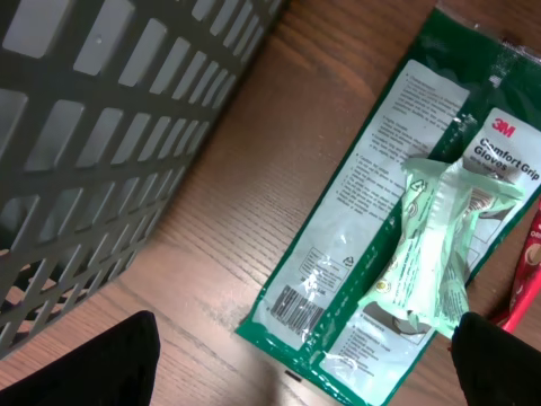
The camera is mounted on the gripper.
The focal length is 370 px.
I need to point straight at the green packet @ <481, 105>. How much left/right, how much up/down? Report lengths in centimetres. Reply in plain English.
Lining up the fingers on the green packet @ <481, 105> means moving them 13.0 cm right and 2.0 cm up.

how should u move the fingers to reach the slatted grey basket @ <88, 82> (side, height, depth)
Report lengths in centimetres. Reply in plain English.
Relative to the gripper's fingertips, the slatted grey basket is positioned 6.6 cm left, 5.6 cm up and 4.9 cm forward.

Would the gripper still be short of the pale green pouch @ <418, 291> after advancing 20 cm in the direction it points? (yes/no)
no

What is the lateral distance, with direction, from the gripper tips to the pale green pouch? Report lengths in centimetres. Reply in plain English.
Taken left-right from the claw, the pale green pouch is located 7.9 cm right.

